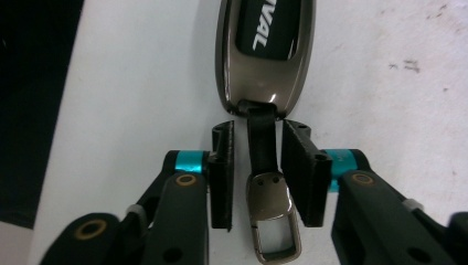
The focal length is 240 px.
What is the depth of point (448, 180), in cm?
11.9
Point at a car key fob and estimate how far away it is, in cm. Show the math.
Location: (265, 28)
Opposite edges: (215, 54), (308, 59)
Span in the image = sqrt((308 - 215)^2 + (59 - 54)^2) = 93 px
Real span ≈ 4.0 cm
Depth = focal length * real span / span in the image = 240 * 4.0 / 93 = 10.3 cm
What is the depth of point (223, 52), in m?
0.10
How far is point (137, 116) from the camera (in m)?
0.11
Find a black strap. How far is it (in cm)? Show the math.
Location: (261, 122)
Opposite edges: (260, 106), (263, 172)
Span in the image = sqrt((263 - 260)^2 + (172 - 106)^2) = 66 px
Real span ≈ 2.8 cm
Depth = focal length * real span / span in the image = 240 * 2.8 / 66 = 10.2 cm
